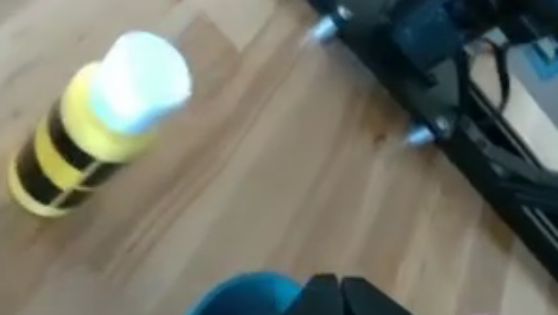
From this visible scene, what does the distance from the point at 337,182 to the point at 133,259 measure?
0.154 meters

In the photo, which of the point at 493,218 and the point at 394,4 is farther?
the point at 493,218

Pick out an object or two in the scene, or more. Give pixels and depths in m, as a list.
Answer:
- yellow bottle [98, 117]: 0.198 m

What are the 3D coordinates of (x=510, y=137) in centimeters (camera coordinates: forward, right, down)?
(51.4, 19.5, -1.6)

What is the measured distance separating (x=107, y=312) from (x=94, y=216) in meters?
0.043

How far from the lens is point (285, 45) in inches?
15.92

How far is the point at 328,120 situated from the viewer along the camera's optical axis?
40.0 cm

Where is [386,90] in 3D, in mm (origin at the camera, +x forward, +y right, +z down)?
(456, 80, -49)

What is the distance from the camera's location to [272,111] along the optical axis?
37.1 cm

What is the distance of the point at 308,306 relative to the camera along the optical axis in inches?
3.45

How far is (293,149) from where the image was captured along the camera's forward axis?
1.209ft

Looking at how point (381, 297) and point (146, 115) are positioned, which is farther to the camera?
point (146, 115)

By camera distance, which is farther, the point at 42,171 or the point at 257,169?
the point at 257,169

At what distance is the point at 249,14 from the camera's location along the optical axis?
1.289ft

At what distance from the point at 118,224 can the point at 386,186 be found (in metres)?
0.201

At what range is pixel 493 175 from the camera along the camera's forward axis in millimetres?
472

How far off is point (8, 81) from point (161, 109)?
113 mm

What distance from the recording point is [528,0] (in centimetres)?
37.2
